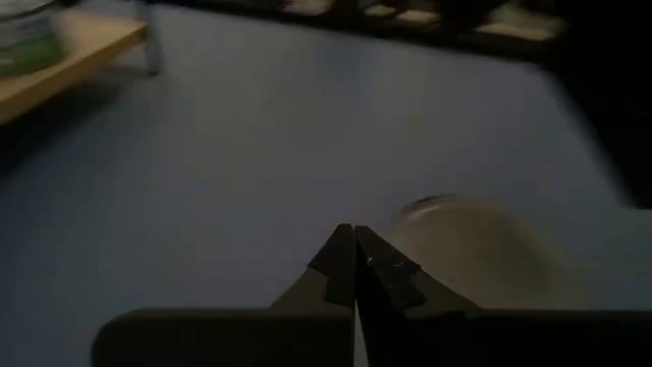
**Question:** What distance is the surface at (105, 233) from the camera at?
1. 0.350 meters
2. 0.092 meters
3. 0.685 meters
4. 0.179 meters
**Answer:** 4.

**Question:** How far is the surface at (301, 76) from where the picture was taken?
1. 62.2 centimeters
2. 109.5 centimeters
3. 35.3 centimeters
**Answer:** 3.

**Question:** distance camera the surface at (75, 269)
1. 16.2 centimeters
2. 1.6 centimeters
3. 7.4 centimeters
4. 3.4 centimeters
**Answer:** 1.

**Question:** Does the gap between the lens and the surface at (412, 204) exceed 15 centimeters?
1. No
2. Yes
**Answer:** 2.

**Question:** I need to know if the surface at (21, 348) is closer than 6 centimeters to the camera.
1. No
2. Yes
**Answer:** 1.

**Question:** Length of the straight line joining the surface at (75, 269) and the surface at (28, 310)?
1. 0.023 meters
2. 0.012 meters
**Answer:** 1.

